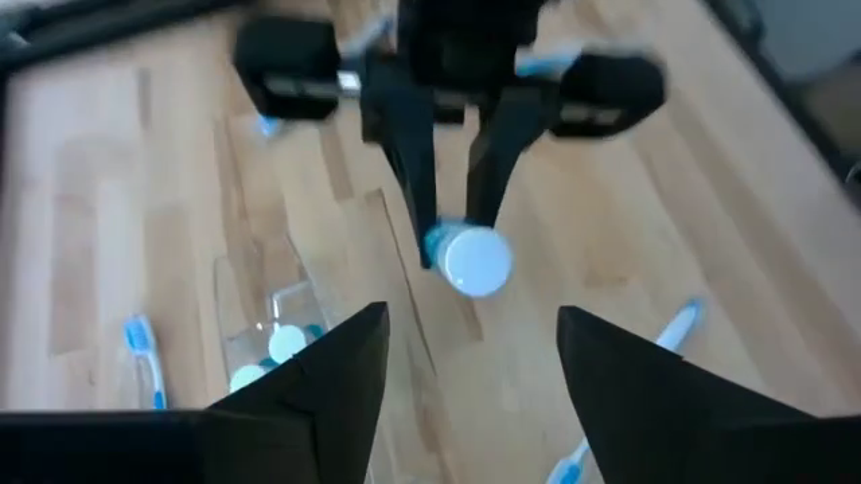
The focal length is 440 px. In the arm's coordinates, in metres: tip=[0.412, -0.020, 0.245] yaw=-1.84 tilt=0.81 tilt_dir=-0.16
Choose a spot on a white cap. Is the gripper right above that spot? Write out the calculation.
White cap: pixel (474, 261)
Going straight down, the gripper lands at: (484, 410)
Offset right in the picture ≈ 0.000 m
Offset up in the picture ≈ 0.030 m
Picture right, in the arm's axes = (cos(yaw), sin(yaw)) = (cos(-1.84), sin(-1.84)) = (-0.266, -0.964)
Picture up, in the arm's axes = (-sin(yaw), cos(yaw)) = (0.964, -0.266)
Move = offset right * picture right + offset up * picture up = 0.000 * (-0.266, -0.964) + 0.030 * (0.964, -0.266) = (0.029, -0.008) m
Target = tip + move = (0.412, -0.020) + (0.029, -0.008) = (0.441, -0.028) m
Length of the move = sqrt(0.029^2 + (-0.008)^2) = 0.030 m
Lined up (within 0.02 m)? 0.030 >= 0.02, so no
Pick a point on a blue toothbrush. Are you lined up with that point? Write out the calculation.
Blue toothbrush: pixel (136, 327)
Going straight down, the gripper lands at: (484, 410)
Offset right in the picture ≈ -0.285 m
Offset up in the picture ≈ 0.067 m
Picture right, in the arm's axes = (cos(yaw), sin(yaw)) = (cos(-1.84), sin(-1.84)) = (-0.266, -0.964)
Picture up, in the arm's axes = (-sin(yaw), cos(yaw)) = (0.964, -0.266)
Move = offset right * picture right + offset up * picture up = -0.285 * (-0.266, -0.964) + 0.067 * (0.964, -0.266) = (0.140, 0.257) m
Target = tip + move = (0.412, -0.020) + (0.140, 0.257) = (0.552, 0.237) m
Length of the move = sqrt(0.140^2 + 0.257^2) = 0.293 m
Lined up (within 0.02 m)? 0.293 >= 0.02, so no
